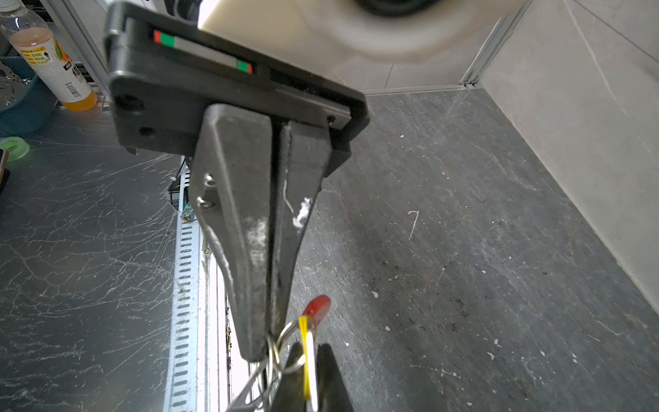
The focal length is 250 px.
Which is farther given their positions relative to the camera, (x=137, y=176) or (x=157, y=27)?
(x=137, y=176)

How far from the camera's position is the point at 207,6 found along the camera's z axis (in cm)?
8.0

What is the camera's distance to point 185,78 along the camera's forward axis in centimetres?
7.6

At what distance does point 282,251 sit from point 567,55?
2.743ft

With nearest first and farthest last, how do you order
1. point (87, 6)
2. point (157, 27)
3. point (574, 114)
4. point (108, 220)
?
point (157, 27) → point (108, 220) → point (87, 6) → point (574, 114)

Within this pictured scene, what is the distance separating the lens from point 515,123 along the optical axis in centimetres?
72.2

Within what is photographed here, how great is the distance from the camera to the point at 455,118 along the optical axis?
2.312 feet

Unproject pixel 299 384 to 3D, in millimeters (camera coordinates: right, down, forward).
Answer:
(-10, 51, 75)

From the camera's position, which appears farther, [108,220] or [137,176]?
[137,176]

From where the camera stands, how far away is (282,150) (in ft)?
0.307

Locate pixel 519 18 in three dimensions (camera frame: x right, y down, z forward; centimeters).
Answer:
(49.6, -45.9, 70.3)

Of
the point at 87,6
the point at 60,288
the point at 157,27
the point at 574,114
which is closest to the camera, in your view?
the point at 157,27

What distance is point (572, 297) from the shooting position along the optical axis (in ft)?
1.603

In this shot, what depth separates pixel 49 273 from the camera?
369mm

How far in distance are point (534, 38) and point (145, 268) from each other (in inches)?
39.34

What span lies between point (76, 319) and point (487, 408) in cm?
62.1

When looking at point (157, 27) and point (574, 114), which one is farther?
point (574, 114)

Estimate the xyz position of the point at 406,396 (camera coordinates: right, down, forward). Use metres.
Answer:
(0.111, 0.261, 0.369)

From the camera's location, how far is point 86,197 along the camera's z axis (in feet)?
1.439

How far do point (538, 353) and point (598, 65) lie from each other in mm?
563

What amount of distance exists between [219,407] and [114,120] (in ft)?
1.257

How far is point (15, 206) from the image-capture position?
1.347ft

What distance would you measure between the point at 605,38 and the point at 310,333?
0.817m
